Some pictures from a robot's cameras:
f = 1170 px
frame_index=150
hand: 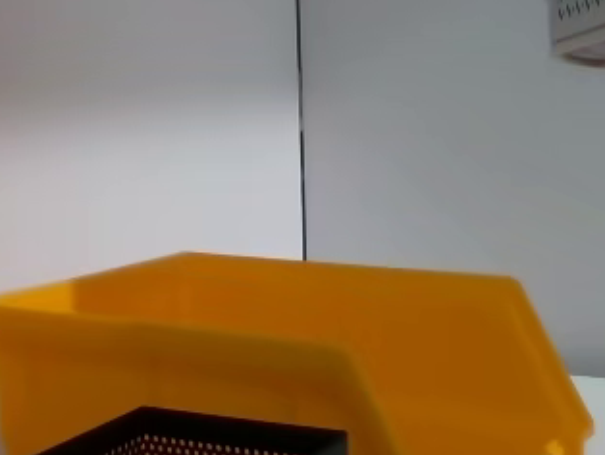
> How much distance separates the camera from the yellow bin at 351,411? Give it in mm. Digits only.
378
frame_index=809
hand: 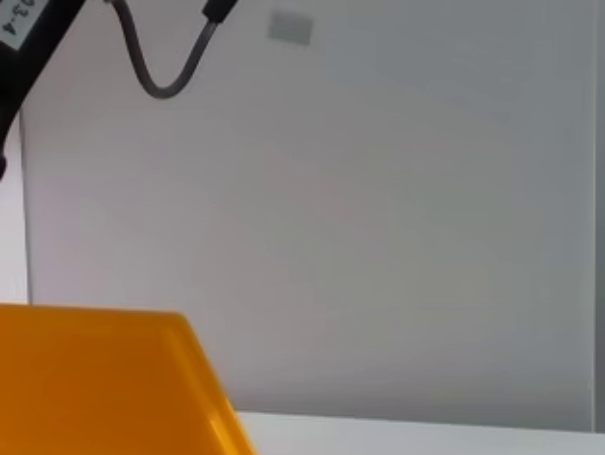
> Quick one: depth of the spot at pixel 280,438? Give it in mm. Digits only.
723
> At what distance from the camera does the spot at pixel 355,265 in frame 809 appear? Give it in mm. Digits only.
786
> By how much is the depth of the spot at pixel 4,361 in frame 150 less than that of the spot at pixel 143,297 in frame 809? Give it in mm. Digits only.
356
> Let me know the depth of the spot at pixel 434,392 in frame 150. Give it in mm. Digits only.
503
